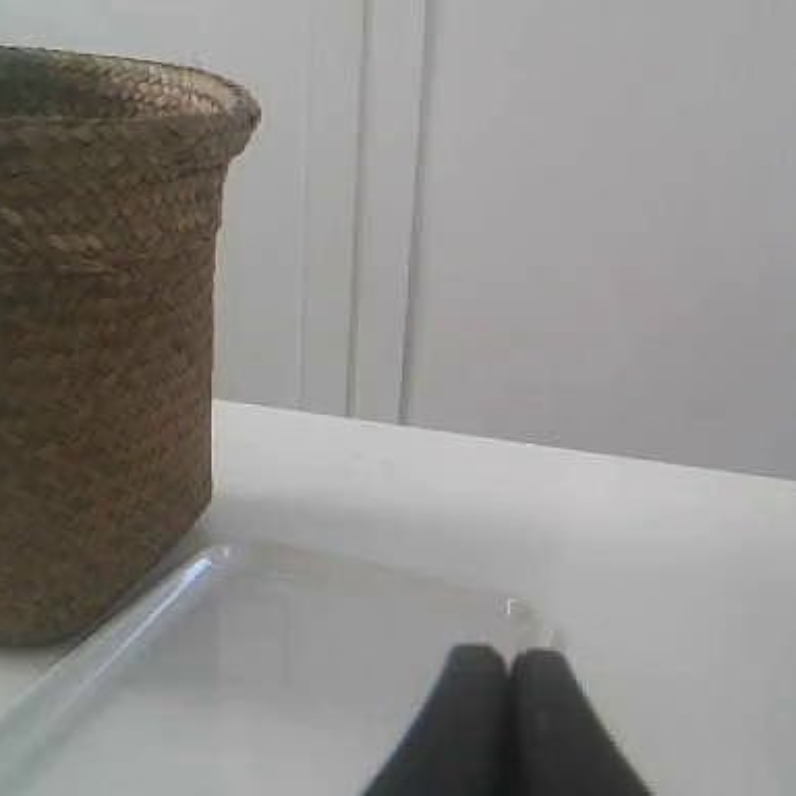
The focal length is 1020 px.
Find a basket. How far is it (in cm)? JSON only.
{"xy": [25, 330], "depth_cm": 38.8}
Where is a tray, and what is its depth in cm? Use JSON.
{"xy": [160, 770], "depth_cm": 39.7}
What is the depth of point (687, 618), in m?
0.532
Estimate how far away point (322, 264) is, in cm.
91.4
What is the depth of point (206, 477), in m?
0.552
